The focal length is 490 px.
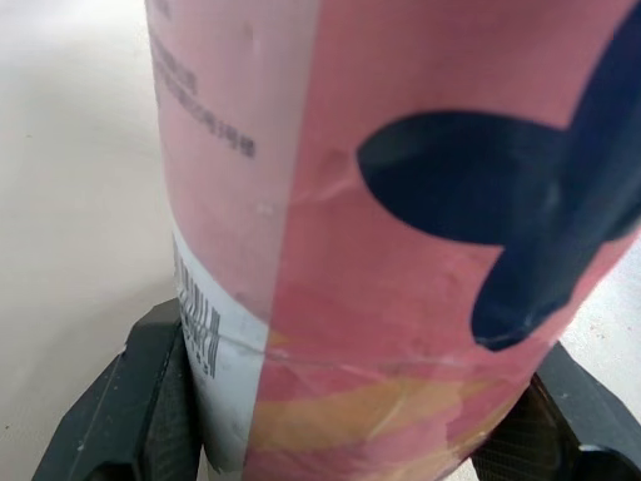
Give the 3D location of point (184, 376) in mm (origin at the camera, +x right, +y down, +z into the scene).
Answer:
(-20, 20, 70)

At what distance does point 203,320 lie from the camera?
2.29 inches

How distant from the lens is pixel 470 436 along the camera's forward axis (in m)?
0.065

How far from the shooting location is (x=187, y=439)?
0.069 metres

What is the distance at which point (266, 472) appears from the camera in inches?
2.50

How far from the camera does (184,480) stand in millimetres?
66

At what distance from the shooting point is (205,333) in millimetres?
59

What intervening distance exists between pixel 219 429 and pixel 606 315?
0.372ft

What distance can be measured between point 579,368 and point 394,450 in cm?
2.9

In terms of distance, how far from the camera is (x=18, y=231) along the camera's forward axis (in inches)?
4.60

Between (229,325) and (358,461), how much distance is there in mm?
24

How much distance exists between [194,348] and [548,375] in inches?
1.88

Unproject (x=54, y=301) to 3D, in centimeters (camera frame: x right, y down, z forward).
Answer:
(-5.9, 1.3, 10.5)

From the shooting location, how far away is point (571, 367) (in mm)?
69

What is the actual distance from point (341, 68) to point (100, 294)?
88 millimetres

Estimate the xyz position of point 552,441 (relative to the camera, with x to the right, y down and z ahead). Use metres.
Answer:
(0.029, 0.025, 0.063)

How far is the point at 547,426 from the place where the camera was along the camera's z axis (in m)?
0.063
